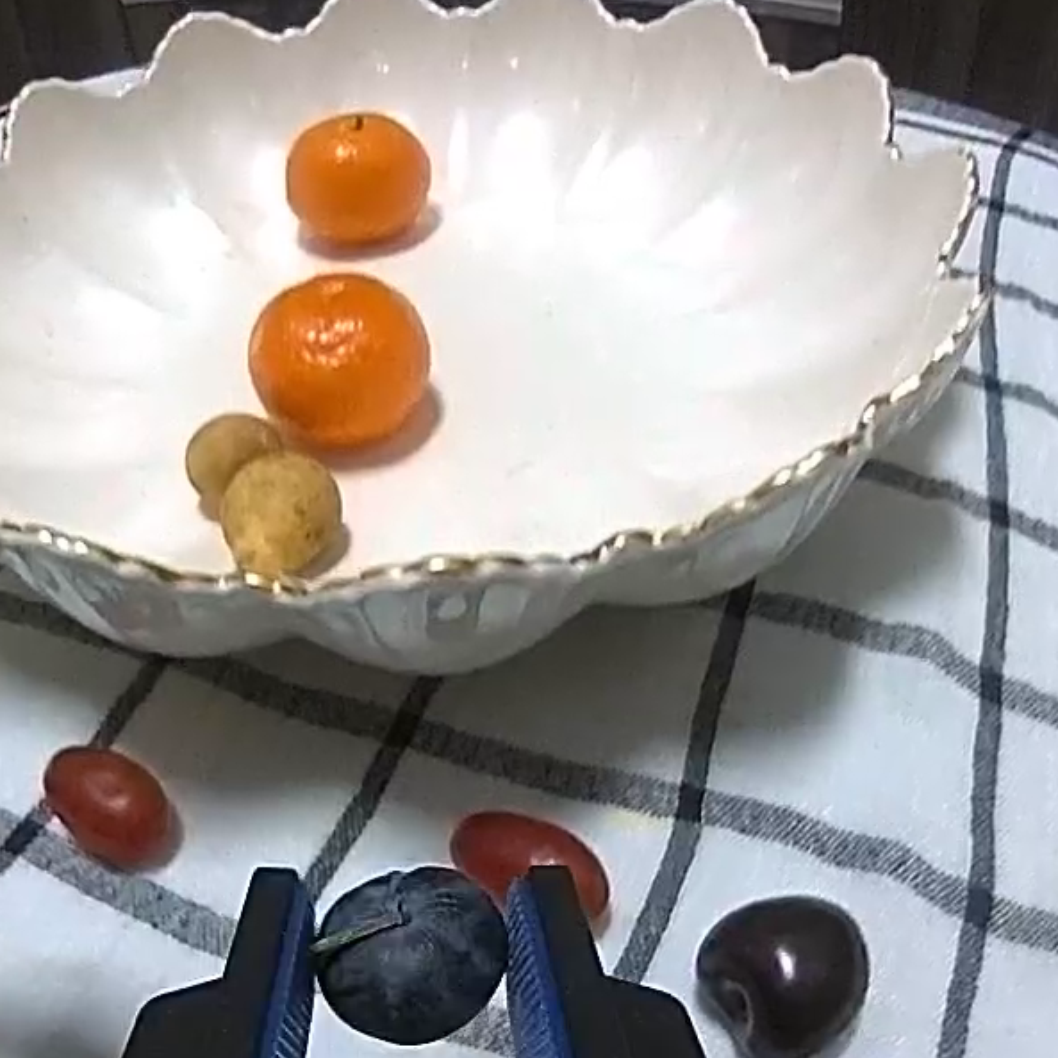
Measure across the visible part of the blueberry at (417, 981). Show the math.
True size ~ 1.9 cm
Endpoints: (385, 876), (435, 1040)
Apparent size = sqrt((435 - 385)**2 + (1040 - 876)**2) = 171 px
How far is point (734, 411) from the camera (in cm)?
25.9
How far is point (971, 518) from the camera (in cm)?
23.8
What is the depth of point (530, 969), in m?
0.102
